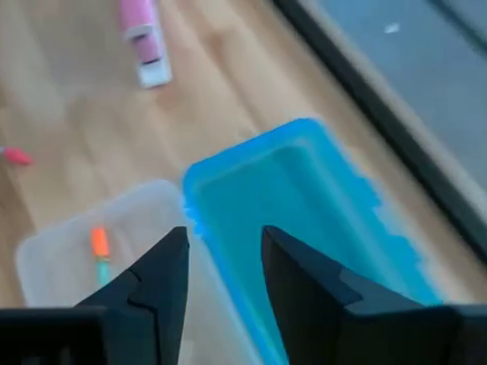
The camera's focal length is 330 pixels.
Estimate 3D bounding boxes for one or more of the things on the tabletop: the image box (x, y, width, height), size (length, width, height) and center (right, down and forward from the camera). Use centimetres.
- pink eraser: [132, 33, 29, 31], [2.4, 0.8, 4.6], [-9.0, -12.2, 31.0] cm

